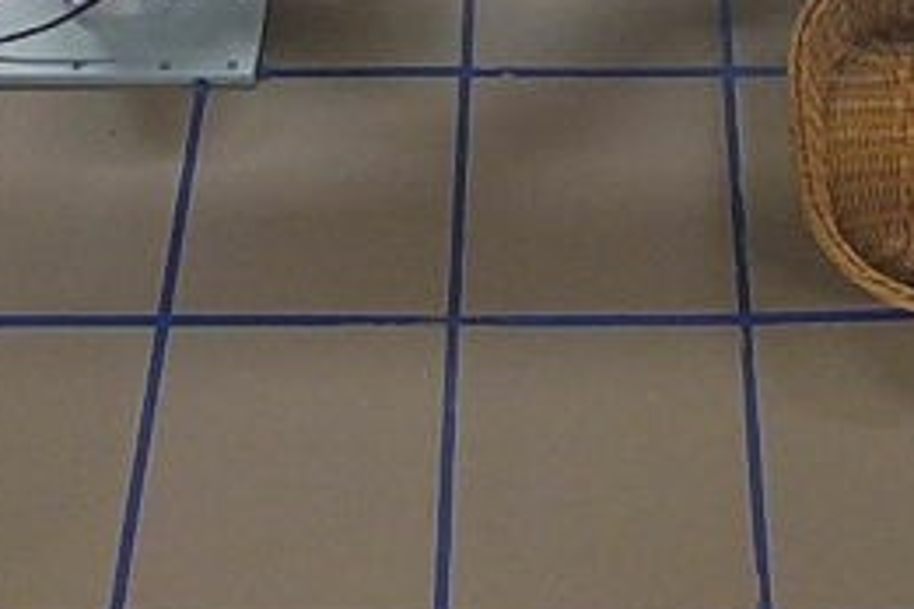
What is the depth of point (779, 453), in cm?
100.7
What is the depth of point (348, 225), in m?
1.108
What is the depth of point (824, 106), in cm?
113.2
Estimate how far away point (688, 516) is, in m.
0.983
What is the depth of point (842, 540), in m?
0.974
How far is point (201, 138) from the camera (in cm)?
115.0
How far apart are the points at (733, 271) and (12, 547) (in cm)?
60.1
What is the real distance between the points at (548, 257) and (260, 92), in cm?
31.2
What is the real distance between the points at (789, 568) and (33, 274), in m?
0.661
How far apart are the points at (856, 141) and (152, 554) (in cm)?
65.9
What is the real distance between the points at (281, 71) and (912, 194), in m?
0.573
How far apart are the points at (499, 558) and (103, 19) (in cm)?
60.5
